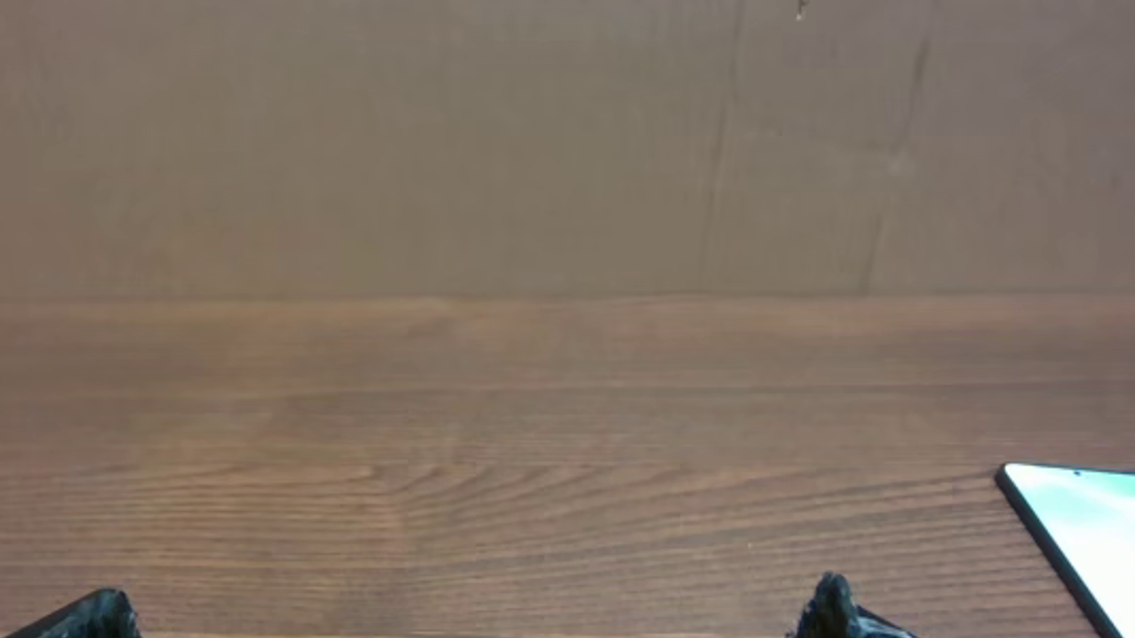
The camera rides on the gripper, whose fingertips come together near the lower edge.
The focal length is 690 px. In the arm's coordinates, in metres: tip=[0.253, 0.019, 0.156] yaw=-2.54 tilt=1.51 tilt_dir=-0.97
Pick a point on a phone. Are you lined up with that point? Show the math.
Phone: at (1087, 509)
Spot straight below the gripper: below the image
Offset right in the image ≈ 0.308 m
Offset up in the image ≈ 0.205 m
Image right, in the arm's axes = (cos(yaw), sin(yaw)) = (cos(-2.54), sin(-2.54)) = (-0.824, -0.566)
Image up, in the arm's axes = (-sin(yaw), cos(yaw)) = (0.566, -0.824)
Move = offset right * image right + offset up * image up = 0.308 * (-0.824, -0.566) + 0.205 * (0.566, -0.824) = (-0.138, -0.343) m
Goal = tip + move = (0.253, 0.019) + (-0.138, -0.343) = (0.115, -0.324) m
Length of the move = sqrt((-0.138)^2 + (-0.343)^2) = 0.370 m
Lined up (within 0.02 m)? 0.370 >= 0.02, so no
